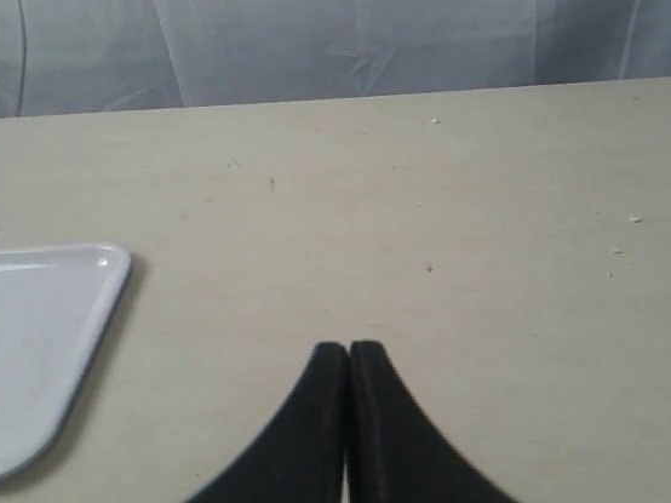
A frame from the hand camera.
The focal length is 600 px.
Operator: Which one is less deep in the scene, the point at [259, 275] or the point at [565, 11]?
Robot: The point at [259, 275]
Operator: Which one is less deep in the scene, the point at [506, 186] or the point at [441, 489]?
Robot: The point at [441, 489]
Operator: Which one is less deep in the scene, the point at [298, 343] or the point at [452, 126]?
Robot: The point at [298, 343]
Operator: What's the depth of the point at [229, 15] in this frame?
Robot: 29.7 inches
